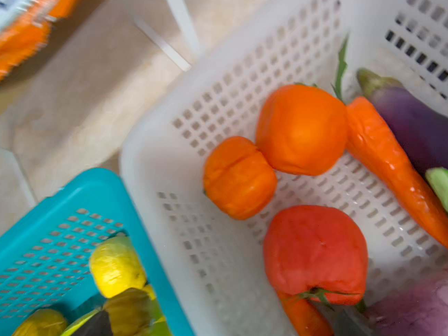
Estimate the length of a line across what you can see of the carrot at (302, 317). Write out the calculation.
Real size: about 2.3 cm
Edges: (292, 324), (316, 309)
Size in pixels = sqrt((316 - 292)^2 + (324 - 309)^2) = 28 px
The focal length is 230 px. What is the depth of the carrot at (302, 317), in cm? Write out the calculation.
Distance = focal length * real size / size in pixels = 230 * 2.3 / 28 = 18.9 cm
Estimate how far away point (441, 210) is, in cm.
17.9
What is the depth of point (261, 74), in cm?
19.6
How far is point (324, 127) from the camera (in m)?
0.173
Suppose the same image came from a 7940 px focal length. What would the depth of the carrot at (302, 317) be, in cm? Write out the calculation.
Distance = focal length * real size / size in pixels = 7940 * 2.3 / 28 = 652.2 cm
